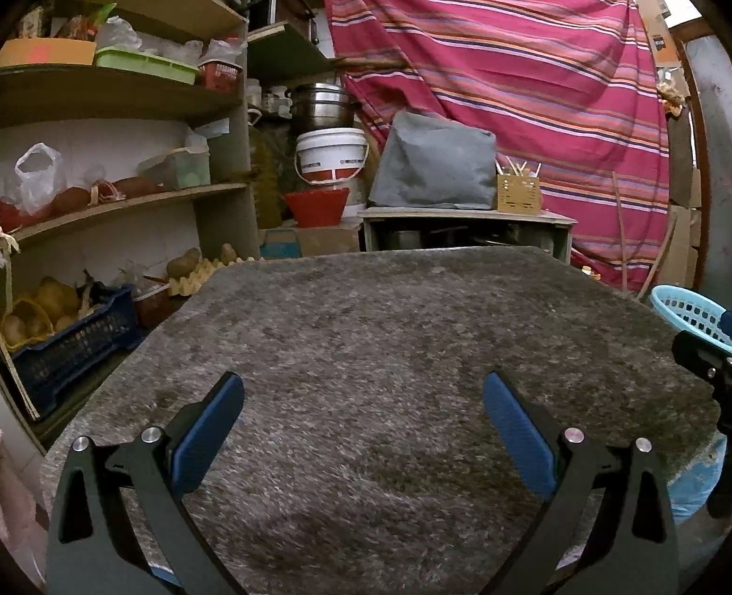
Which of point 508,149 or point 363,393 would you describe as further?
point 508,149

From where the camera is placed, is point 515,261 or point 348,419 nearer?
point 348,419

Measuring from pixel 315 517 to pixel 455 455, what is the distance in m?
0.094

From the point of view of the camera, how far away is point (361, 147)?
110.0cm

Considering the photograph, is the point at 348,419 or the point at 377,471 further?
the point at 348,419

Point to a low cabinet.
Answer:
(465,227)

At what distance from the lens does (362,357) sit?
27.9 centimetres

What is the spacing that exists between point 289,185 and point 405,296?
98.4 cm

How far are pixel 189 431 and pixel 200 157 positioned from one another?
0.857 meters

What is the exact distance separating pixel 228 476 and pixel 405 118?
1169 mm

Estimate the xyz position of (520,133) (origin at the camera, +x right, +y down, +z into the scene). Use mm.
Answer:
(708, -740, 1042)

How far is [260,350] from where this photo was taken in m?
0.295

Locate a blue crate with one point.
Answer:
[73,346]

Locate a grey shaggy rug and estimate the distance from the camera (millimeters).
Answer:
[361,350], 291 millimeters

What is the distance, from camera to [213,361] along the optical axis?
27.4 centimetres

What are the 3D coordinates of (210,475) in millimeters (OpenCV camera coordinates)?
(-103, 119, 148)

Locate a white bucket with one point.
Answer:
(331, 151)

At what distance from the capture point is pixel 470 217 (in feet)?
2.883

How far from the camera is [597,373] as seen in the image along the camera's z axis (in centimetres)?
20.1

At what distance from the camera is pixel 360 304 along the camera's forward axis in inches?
15.53

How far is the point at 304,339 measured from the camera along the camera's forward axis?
0.318 meters
